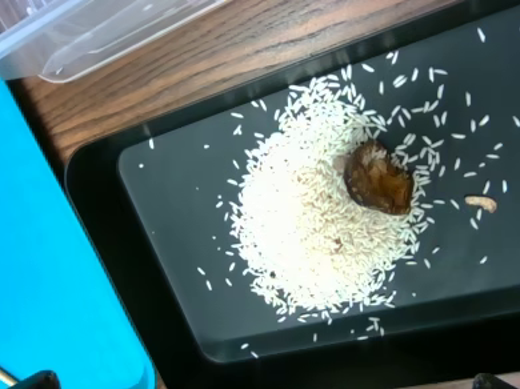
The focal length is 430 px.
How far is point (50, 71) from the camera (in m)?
0.253
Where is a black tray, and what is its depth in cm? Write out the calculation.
Pixel: (514, 320)
Edge pixels: (340, 48), (387, 386)
Size in pixels = sqrt((387 - 340)^2 + (386 - 48)^2) = 341 px
True size ≈ 19.3 cm
Distance = focal length * true size / size in pixels = 430 * 19.3 / 341 = 24.3 cm
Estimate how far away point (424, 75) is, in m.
0.219
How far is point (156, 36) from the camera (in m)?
0.241
